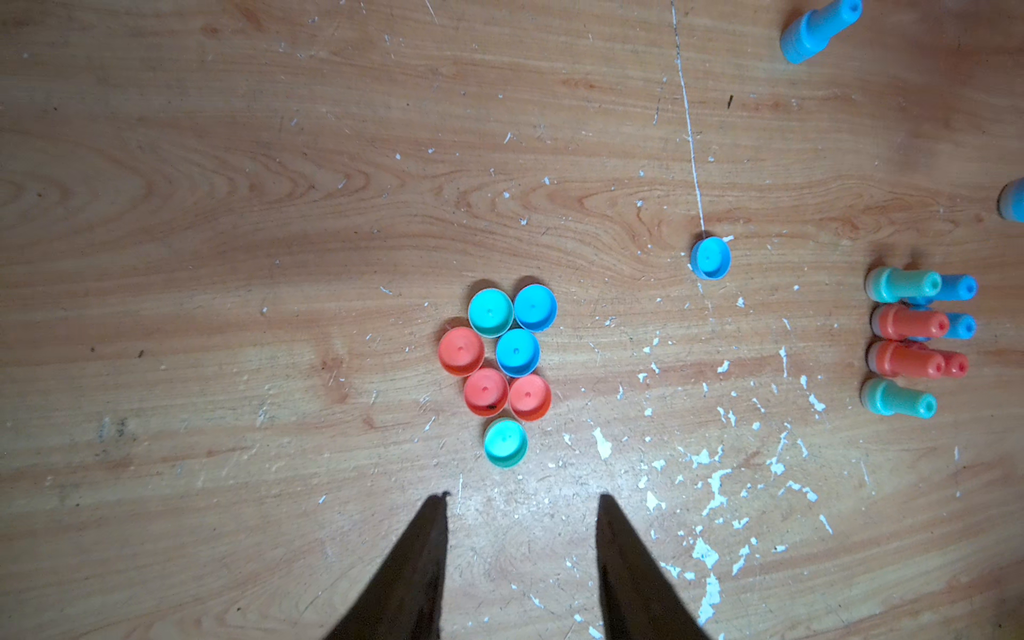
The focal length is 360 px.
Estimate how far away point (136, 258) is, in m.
0.174
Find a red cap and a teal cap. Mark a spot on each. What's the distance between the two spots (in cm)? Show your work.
Red cap: pixel (528, 392), depth ≈ 21.7 cm
Teal cap: pixel (506, 441), depth ≈ 21.5 cm
Gap across the image ≈ 3.0 cm
Depth gap = 21.7 − 21.5 = 0.2 cm
Total distance = √(gap across the image² + depth gap²) = √(3.0² + 0.2²) = 3.0 cm
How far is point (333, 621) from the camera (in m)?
0.198
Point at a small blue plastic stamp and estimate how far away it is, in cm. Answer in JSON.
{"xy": [805, 38], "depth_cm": 24.2}
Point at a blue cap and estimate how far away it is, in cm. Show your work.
Position in the image: (535, 301)
Edge pixels: (514, 308), (557, 308)
Span in pixels = 557 − 514 = 43 px
True span ≈ 2.6 cm
Depth = focal length × true span ÷ span in pixels = 360 × 2.6 ÷ 43 = 21.8 cm
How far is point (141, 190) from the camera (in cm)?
17.4
